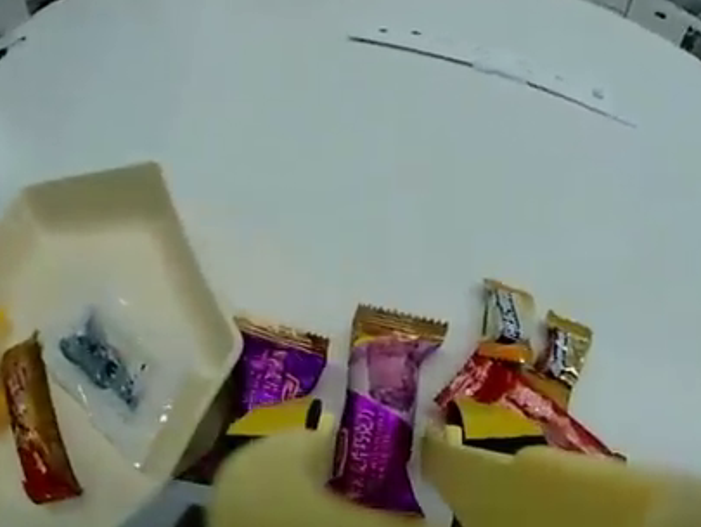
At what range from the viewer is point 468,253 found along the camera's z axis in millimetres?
177

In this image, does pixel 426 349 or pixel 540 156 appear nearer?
pixel 426 349

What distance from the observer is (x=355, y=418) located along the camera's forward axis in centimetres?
11.7

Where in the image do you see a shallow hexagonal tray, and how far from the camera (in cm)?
(168,215), 15.9 cm

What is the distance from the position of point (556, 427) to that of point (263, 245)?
0.156 m

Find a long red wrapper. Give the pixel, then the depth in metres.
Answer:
(520,399), 0.124 metres

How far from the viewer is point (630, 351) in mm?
143

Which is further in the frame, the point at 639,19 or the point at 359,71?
the point at 639,19

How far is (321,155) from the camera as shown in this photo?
0.216 m

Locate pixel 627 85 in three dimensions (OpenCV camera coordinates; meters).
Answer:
(0.326, -0.208, 0.304)

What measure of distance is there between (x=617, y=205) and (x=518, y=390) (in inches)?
6.32

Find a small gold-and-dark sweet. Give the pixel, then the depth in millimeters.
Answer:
(501, 316), 144 millimeters

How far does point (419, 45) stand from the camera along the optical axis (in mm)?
307

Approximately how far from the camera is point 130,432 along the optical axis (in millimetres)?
116

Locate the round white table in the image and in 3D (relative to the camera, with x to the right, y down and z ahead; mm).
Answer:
[494,186], at (85, -46, 203)

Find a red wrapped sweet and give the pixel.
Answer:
(32, 420)

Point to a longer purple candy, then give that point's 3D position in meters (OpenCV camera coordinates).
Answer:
(378, 403), at (0.009, 0.048, 0.119)

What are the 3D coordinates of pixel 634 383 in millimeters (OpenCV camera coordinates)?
(137, 63, 133)

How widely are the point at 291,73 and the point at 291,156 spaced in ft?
0.368

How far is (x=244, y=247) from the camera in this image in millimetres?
180

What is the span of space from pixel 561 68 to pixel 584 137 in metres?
0.137

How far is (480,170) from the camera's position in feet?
0.689

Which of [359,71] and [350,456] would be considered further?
[359,71]
